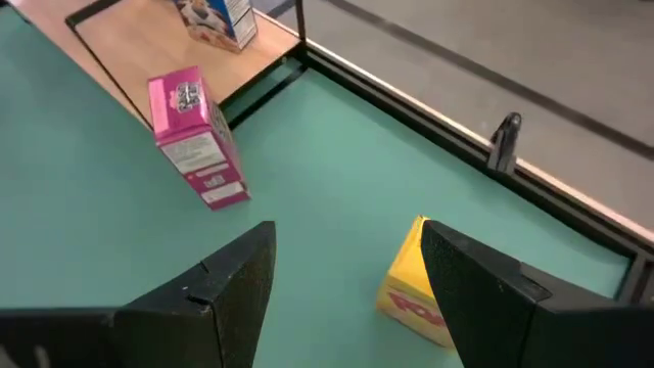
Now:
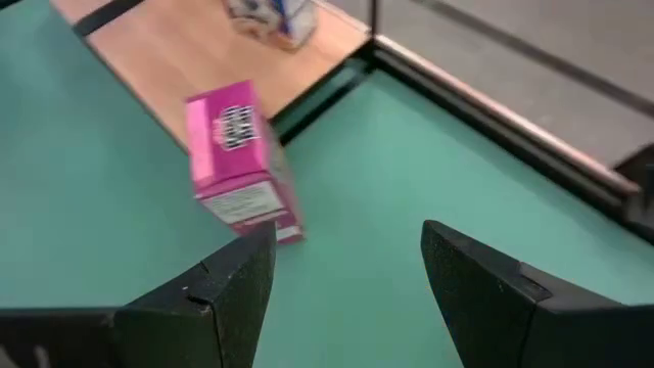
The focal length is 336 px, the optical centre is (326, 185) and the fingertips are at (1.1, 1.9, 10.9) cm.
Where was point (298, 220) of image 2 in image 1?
[241, 177]
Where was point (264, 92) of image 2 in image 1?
[213, 83]
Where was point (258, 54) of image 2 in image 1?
[210, 56]
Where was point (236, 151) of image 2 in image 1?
[187, 113]
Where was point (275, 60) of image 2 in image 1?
[223, 59]
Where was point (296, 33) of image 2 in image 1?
[240, 37]
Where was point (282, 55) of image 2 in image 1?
[229, 55]
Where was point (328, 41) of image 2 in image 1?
[266, 43]
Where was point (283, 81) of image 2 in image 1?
[229, 74]
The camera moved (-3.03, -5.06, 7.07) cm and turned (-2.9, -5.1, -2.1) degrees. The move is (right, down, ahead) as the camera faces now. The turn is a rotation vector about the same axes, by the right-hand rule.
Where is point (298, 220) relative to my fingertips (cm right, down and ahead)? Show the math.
Same point in image 1: (241, 177)
Lens distortion: small
Without the rotation = (241, 177) rotated by (2.9, 5.1, 2.1) degrees = (273, 158)
Disparity in y = 158 - 220 = -62 px
Pixels from centre = 158 - 185 = -27 px
Depth = (focal length × move down - pixels from centre × move ahead) / disparity = (336 × (-5.06) - (-27) × 7.07) / (-62) = (-1700.16 - (-190.89)) / (-62) = -1509.27 / (-62) = 24.3 cm
Right of the camera = (x - centre x) × depth / focal length = (298 - 326) × 24.3 / 336 = -2.0 cm
Down from the camera = (y - centre y) × depth / focal length = (220 - 185) × 24.3 / 336 = 2.5 cm
From the fingertips = (right, down, depth) - fingertips = (-2.0, 2.5, 24.3) - (1.1, 1.9, 10.9) = (-3.1, 0.6, 13.4) cm
Between the fingers? no
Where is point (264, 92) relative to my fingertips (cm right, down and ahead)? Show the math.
Same point in image 1: (213, 83)
Lens distortion: small
Without the rotation = (213, 83) rotated by (2.9, 5.1, 2.1) degrees = (248, 63)
Disparity in y = 63 - 92 = -29 px
Pixels from centre = 63 - 185 = -122 px
Depth = (focal length × move down - pixels from centre × move ahead) / disparity = (336 × (-5.06) - (-122) × 7.07) / (-29) = (-1700.16 - (-862.54)) / (-29) = -837.62 / (-29) = 28.9 cm
Right of the camera = (x - centre x) × depth / focal length = (264 - 326) × 28.9 / 336 = -5.3 cm
Down from the camera = (y - centre y) × depth / focal length = (92 - 185) × 28.9 / 336 = -8.0 cm
From the fingertips = (right, down, depth) - fingertips = (-5.3, -8.0, 28.9) - (1.1, 1.9, 10.9) = (-6.4, -9.9, 18.0) cm
Between the fingers? no
